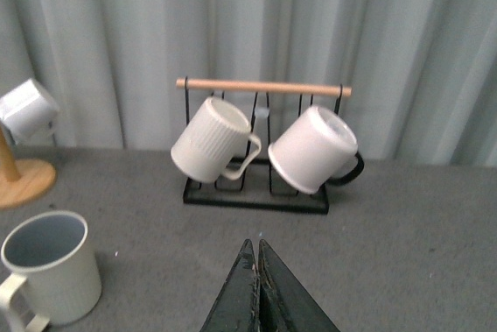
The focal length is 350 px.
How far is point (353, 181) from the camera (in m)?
0.606
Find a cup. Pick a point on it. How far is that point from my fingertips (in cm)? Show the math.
Where the fingertips would meet: pixel (245, 249), depth ≈ 10.0 cm
Cup: pixel (46, 253), depth ≈ 38.4 cm
Ahead = object depth − fingertip depth = 38.4 − 10.0 = 28.4 cm
Right of the fingertips ≈ -19.8 cm
Down from the fingertips ≈ 7.0 cm
Total distance = √(ahead² + right² + down²) = √(28.4² + (-19.8)² + 7.0²) = 35.3 cm
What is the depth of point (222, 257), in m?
0.458
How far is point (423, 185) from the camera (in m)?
0.599
